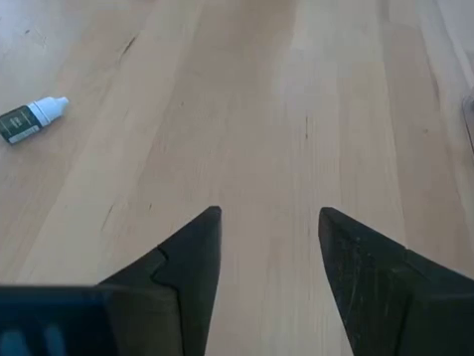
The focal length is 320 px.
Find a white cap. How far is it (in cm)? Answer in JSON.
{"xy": [47, 107], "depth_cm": 22.0}
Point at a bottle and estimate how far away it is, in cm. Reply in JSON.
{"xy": [25, 120], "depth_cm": 21.3}
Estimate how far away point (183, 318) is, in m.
0.061
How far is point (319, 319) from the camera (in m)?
0.184
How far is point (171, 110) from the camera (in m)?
0.249
